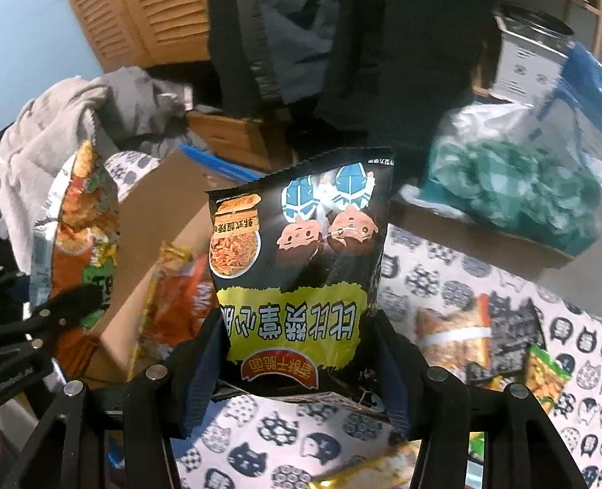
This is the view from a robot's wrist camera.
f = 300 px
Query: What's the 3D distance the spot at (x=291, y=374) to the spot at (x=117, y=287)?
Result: Approx. 36.5 cm.
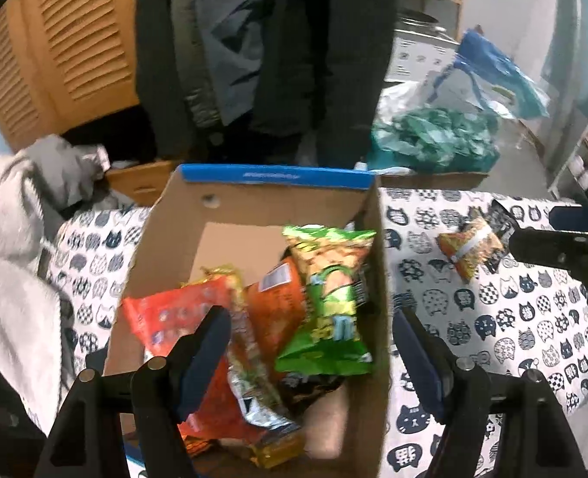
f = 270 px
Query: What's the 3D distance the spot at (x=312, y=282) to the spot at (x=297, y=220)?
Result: Approx. 15.1 cm.
